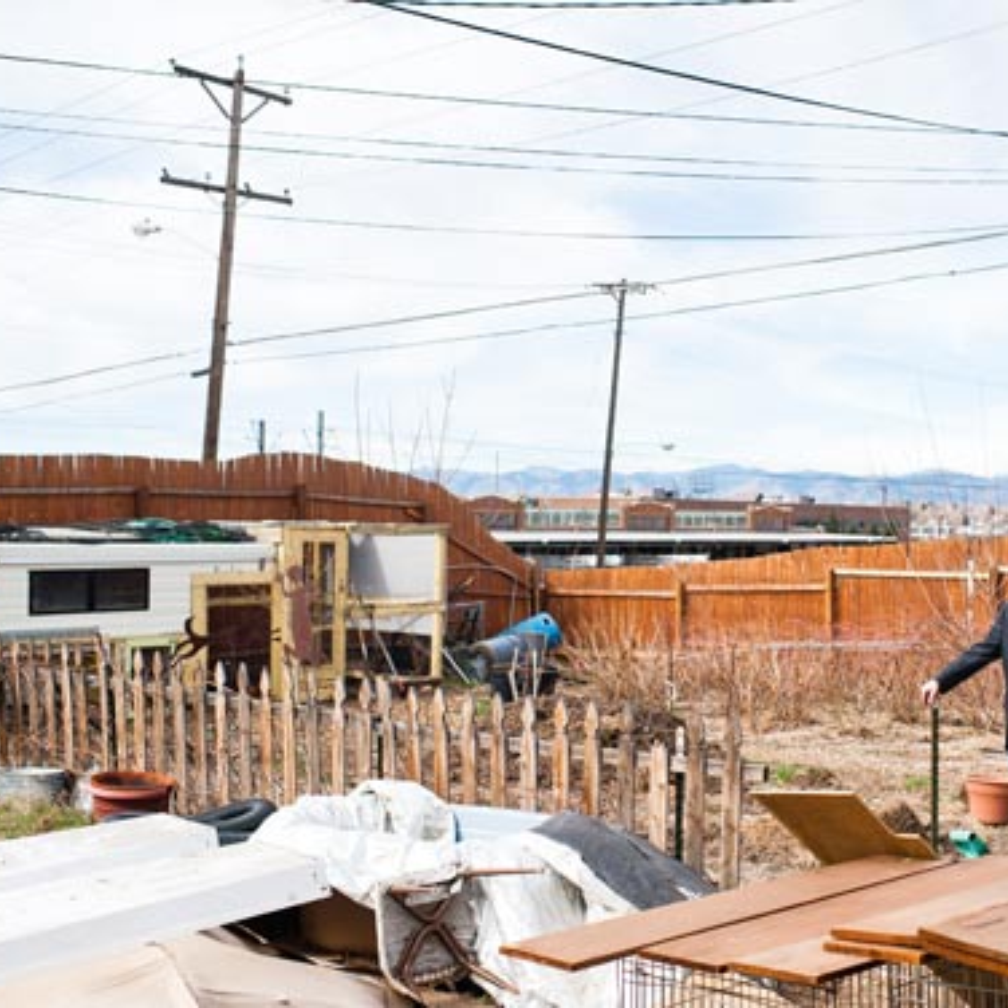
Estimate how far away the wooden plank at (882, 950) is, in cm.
279.3
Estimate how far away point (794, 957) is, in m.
2.811
